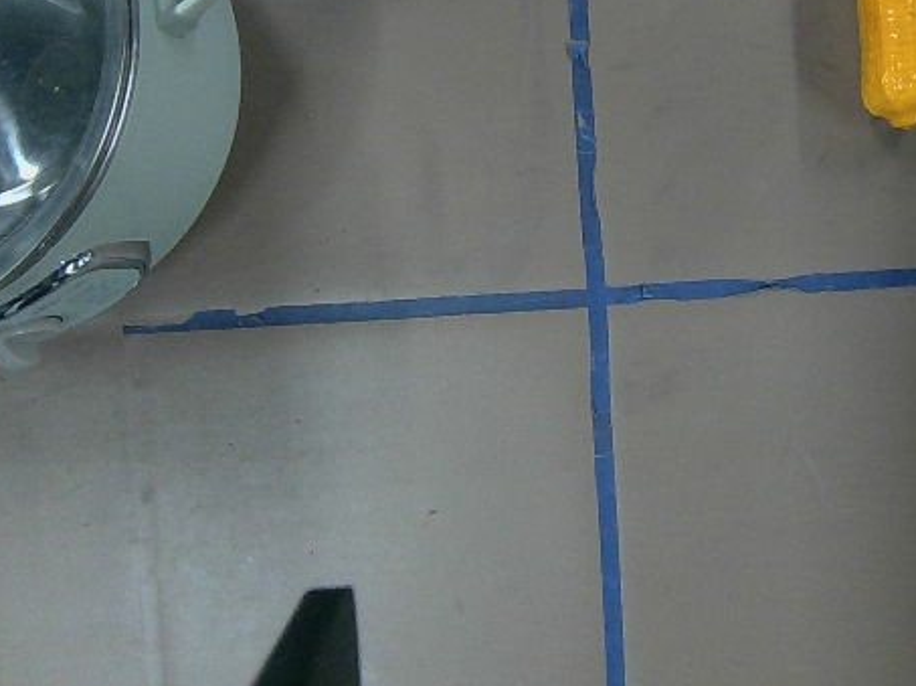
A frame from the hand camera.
Getting the TCP in line with the lid takes two hundred forty-three millimetres left and one hundred thirty-four millimetres up.
